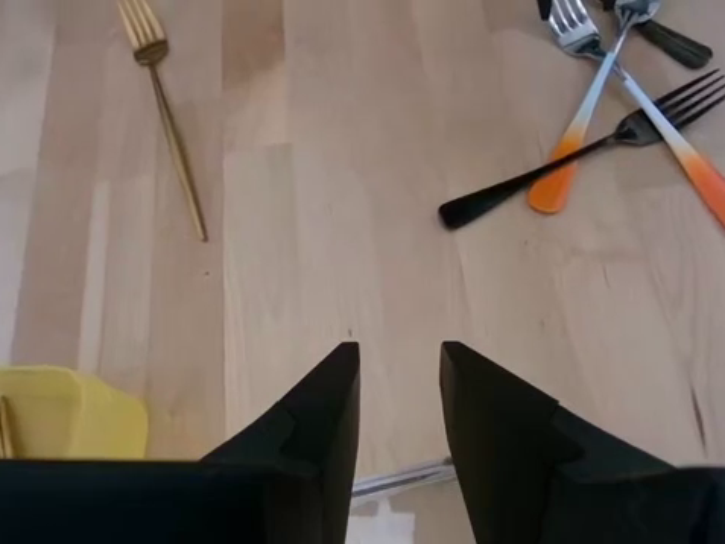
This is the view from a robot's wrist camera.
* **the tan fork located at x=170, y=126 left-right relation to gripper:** left
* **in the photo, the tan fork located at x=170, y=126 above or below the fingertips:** above
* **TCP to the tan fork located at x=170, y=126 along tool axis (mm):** 258
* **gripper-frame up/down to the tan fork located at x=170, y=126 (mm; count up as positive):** +37
